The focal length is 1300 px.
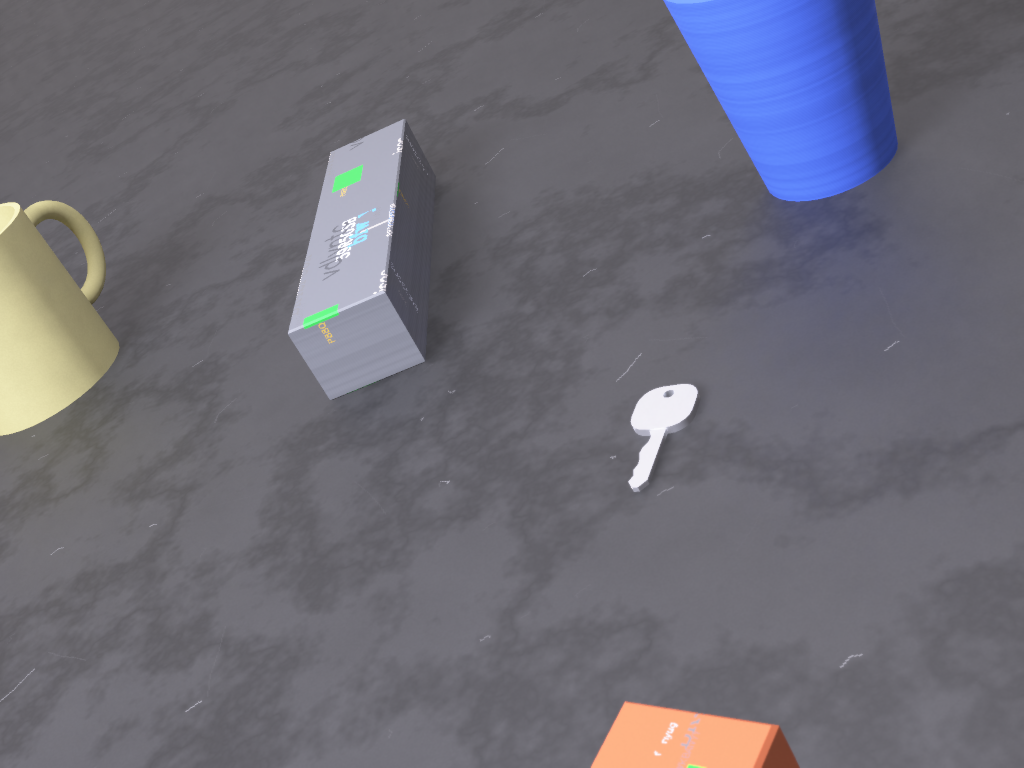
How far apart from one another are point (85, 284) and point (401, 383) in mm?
272

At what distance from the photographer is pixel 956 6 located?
1.904 ft

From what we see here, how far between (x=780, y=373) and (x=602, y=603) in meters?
0.103

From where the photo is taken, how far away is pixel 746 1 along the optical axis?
17.55 inches

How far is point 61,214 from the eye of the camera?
700 mm

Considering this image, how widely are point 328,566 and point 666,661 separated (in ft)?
0.478

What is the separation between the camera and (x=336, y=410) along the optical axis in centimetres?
53.1

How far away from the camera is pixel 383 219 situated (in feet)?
1.877

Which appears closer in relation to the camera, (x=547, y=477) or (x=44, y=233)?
(x=547, y=477)

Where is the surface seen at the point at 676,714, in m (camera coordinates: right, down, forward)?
(0.027, 0.054, 0.211)

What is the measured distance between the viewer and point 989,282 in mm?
411

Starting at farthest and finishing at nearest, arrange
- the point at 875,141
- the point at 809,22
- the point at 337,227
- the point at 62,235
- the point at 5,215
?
the point at 62,235, the point at 5,215, the point at 337,227, the point at 875,141, the point at 809,22

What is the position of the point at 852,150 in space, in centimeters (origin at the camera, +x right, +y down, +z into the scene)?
(12.6, -8.7, 48.4)

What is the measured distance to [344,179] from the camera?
63.6 centimetres

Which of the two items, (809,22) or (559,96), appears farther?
(559,96)

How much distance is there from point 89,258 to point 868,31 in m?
0.441

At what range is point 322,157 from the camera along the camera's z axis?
79.8cm
